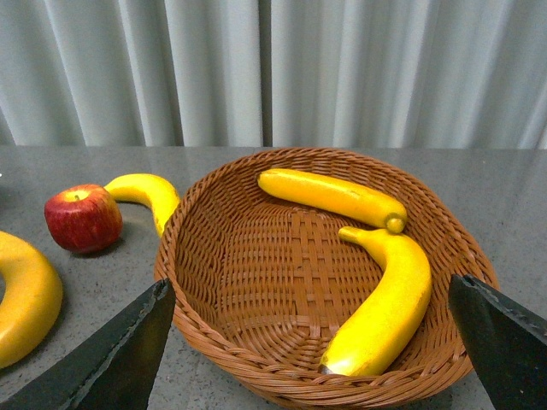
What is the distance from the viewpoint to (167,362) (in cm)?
24.9

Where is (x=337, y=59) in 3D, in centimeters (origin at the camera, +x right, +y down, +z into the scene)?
(10.7, -25.5, 57.7)

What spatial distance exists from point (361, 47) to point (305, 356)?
50.1cm

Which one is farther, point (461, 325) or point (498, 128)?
point (498, 128)

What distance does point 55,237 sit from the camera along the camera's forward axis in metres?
0.34

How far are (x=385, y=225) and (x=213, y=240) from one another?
0.558 feet

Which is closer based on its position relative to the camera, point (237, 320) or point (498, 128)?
point (237, 320)

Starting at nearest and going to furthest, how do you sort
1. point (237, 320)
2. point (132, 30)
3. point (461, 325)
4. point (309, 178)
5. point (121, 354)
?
point (121, 354)
point (461, 325)
point (237, 320)
point (309, 178)
point (132, 30)

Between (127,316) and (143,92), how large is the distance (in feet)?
2.01

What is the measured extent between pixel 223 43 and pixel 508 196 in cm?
50.6

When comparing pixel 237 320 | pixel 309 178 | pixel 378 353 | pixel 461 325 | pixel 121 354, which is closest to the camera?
pixel 121 354

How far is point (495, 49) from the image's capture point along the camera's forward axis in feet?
1.80

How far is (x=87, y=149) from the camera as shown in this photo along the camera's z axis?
2.116ft

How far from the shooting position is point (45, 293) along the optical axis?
0.27 m

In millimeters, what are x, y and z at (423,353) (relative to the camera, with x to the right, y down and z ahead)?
(99, 96, 225)

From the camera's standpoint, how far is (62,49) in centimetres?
57.0

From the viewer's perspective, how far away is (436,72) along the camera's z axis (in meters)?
0.59

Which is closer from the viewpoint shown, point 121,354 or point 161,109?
point 121,354

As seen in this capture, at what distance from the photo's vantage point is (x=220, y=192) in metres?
0.38

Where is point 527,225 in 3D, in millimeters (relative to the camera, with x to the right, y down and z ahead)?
(306, 20, 406)

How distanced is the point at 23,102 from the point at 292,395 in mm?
731

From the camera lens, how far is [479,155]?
605 millimetres

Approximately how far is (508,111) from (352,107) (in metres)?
0.29
